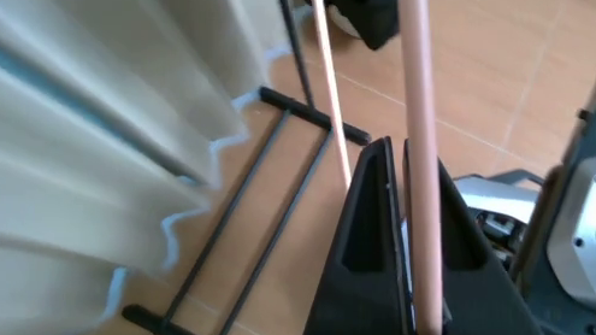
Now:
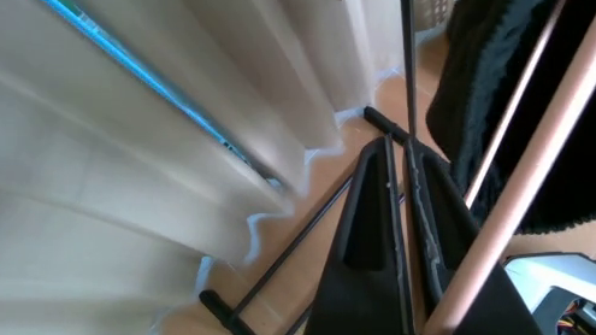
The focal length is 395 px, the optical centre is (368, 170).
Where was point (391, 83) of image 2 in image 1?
[281, 61]
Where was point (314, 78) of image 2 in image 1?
[202, 64]
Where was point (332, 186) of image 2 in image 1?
[241, 173]
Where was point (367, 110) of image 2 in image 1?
[263, 90]
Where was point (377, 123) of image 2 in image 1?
[275, 102]
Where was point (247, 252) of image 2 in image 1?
[165, 256]
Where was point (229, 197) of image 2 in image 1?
[137, 201]
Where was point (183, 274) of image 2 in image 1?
[100, 294]
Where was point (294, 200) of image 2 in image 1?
[208, 194]
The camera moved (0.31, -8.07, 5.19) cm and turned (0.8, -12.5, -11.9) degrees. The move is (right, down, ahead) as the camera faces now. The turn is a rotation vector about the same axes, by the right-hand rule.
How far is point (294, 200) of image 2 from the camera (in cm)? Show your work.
Same point in image 1: (208, 194)
Lens distortion: small
With the camera's turn undone = (208, 194) rotated by (-0.8, 12.5, 11.9) degrees = (299, 175)
Disparity in y = 175 − 200 = -25 px
Pixels from centre = 175 − 170 = 5 px
Depth = (focal length × move down − pixels from centre × move ahead) / disparity = (395 × (-8.07) − 5 × 5.19) / (-25) = (-3187.65 − 25.95) / (-25) = -3213.6 / (-25) = 128.5 cm
